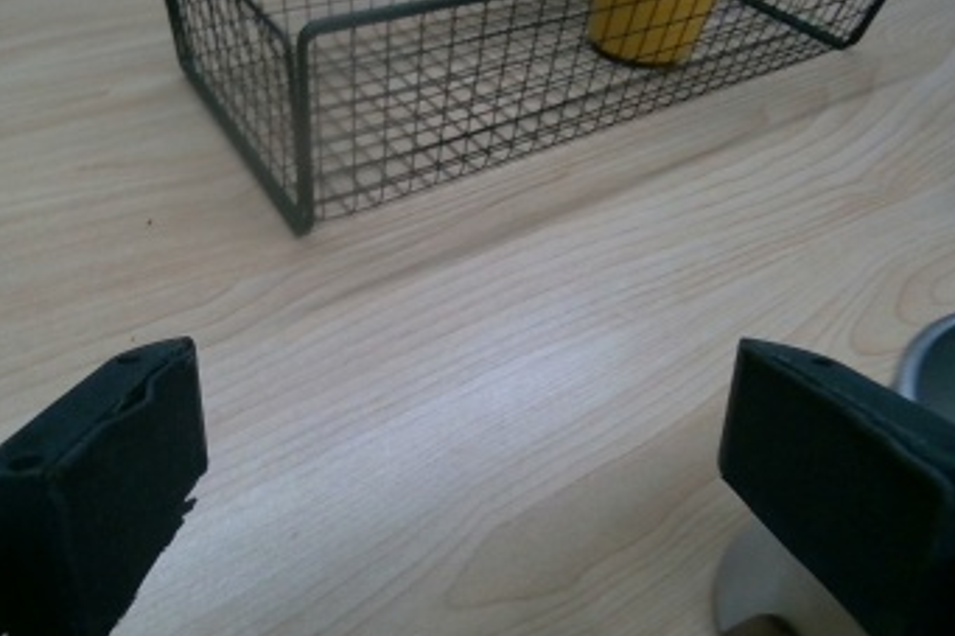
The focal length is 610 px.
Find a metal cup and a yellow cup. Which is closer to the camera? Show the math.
Metal cup: pixel (950, 368), depth ≈ 12.0 cm
Yellow cup: pixel (653, 26), depth ≈ 31.9 cm
Depths: 12.0 < 31.9
Closer to the camera: metal cup
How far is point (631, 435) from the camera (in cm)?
19.1
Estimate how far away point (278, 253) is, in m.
0.233
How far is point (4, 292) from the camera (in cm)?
21.3
